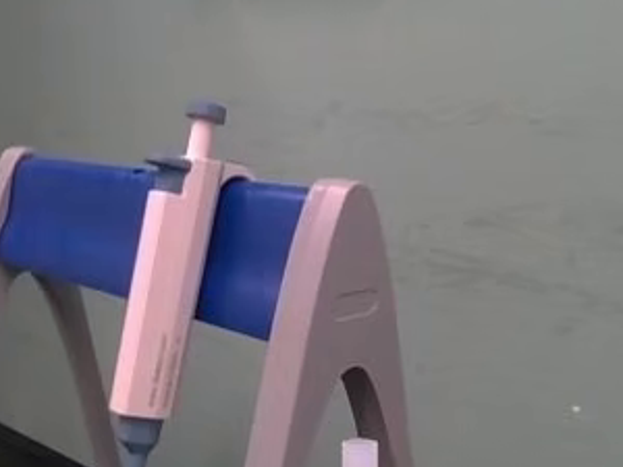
Compute the depth of the surface at (152, 231) in camera coordinates. Answer in inches. A rough figure will do. Use a full sentence.
The photo places the surface at (152, 231) at a depth of 14 inches.
Compute the depth of the surface at (482, 38) in camera coordinates. Answer in inches. A rough figure will do. Use a full sentence.
The photo places the surface at (482, 38) at a depth of 28 inches.
Compute the depth of the surface at (455, 420) in camera coordinates. Answer in inches. A rough figure will do. Use a full sentence.
The photo places the surface at (455, 420) at a depth of 30 inches.
Compute the depth of the surface at (82, 1) in camera coordinates. Answer in inches. A rough figure will do. Use a full sentence.
The photo places the surface at (82, 1) at a depth of 42 inches.
Compute the depth of the surface at (609, 337) in camera coordinates. Answer in inches. A rough figure will do. Use a full sentence.
The photo places the surface at (609, 337) at a depth of 26 inches.
Compute the depth of the surface at (75, 154) in camera coordinates. Answer in inches. A rough figure will do. Use a full sentence.
The photo places the surface at (75, 154) at a depth of 43 inches.
